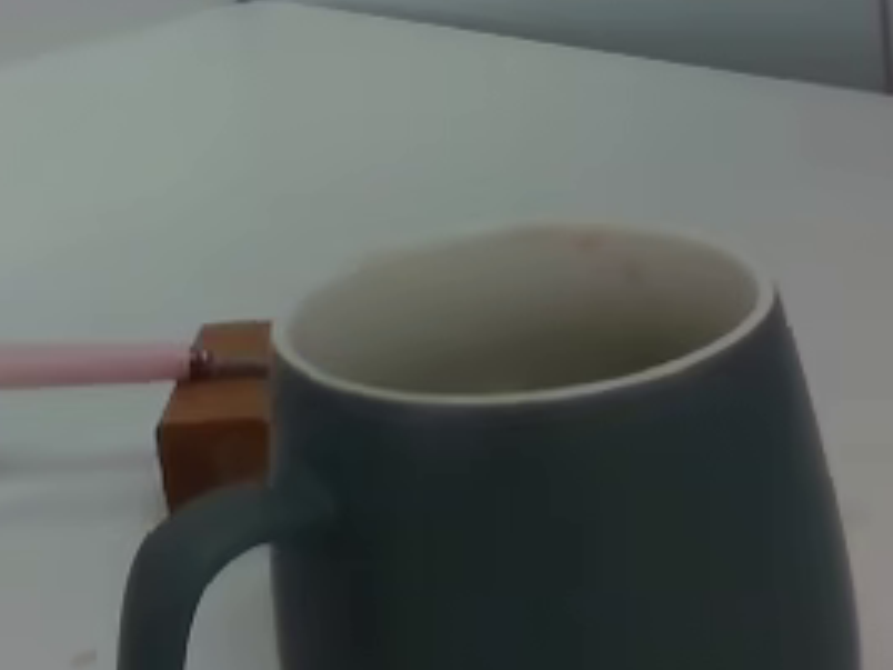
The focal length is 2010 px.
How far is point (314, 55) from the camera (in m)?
0.90
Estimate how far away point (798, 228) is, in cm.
59.6
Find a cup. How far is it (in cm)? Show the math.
Pixel: (584, 588)
Opposite edges: (134, 565), (844, 565)
Apparent span = 844 - 134 = 710 px
True span: about 10.9 cm
Distance from the camera = focal length * true span / apparent span = 2010 * 10.9 / 710 = 30.9 cm
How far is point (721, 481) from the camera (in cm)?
28.9
